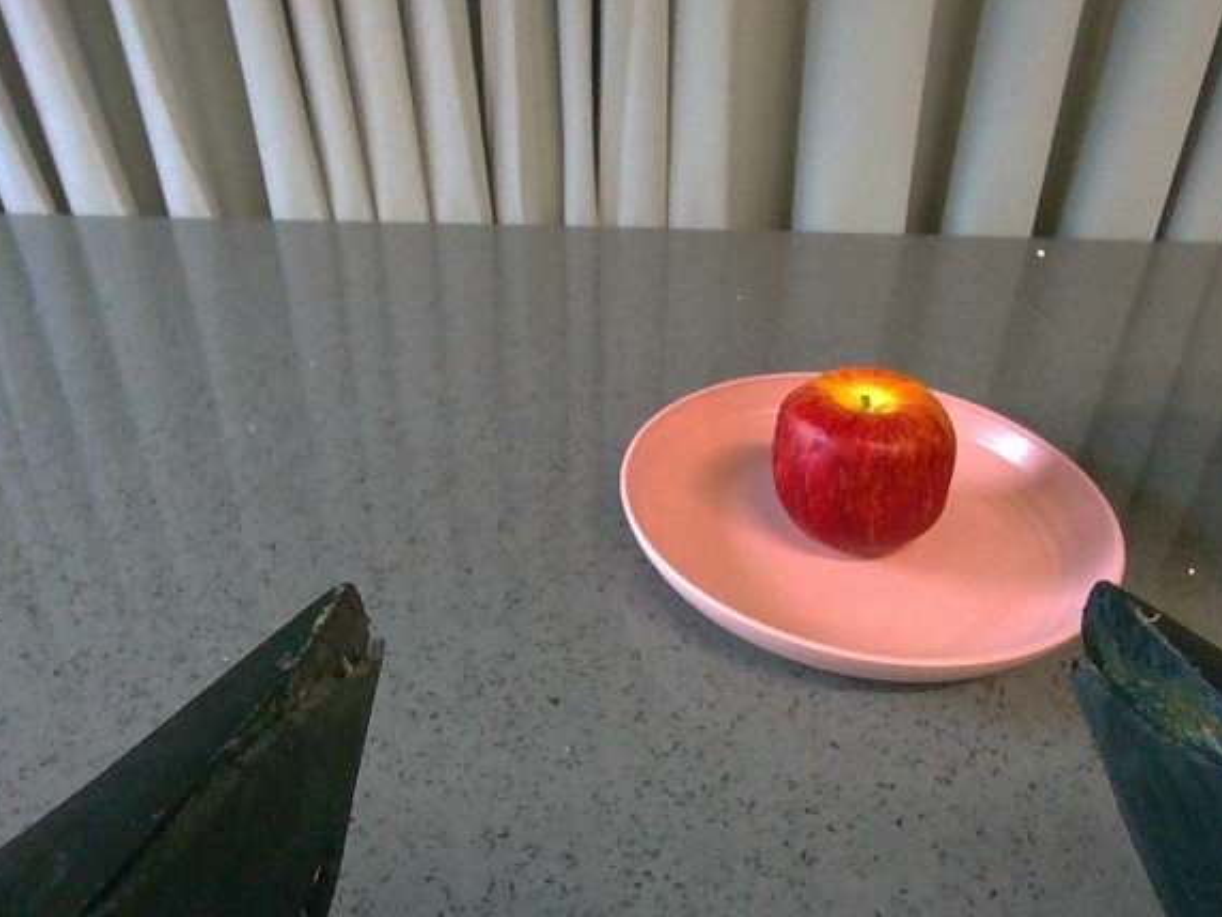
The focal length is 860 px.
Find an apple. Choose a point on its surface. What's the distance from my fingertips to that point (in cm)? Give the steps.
Where the fingertips would meet: at (709, 596), depth ~ 10.2 cm
Apple: at (864, 441), depth ~ 31.1 cm
Forward = object depth - fingertip depth = 31.1 - 10.2 = 20.9 cm
Right of the fingertips ~ 7.5 cm
Down from the fingertips ~ -1.2 cm
Total distance = sqrt(forward**2 + right**2 + down**2) = sqrt(20.9**2 + 7.5**2 + (-1.2)**2) = 22.2 cm
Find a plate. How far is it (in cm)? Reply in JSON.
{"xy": [988, 591], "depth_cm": 32.9}
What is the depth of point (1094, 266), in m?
0.674
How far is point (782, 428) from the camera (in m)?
0.337
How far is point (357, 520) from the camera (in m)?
0.367
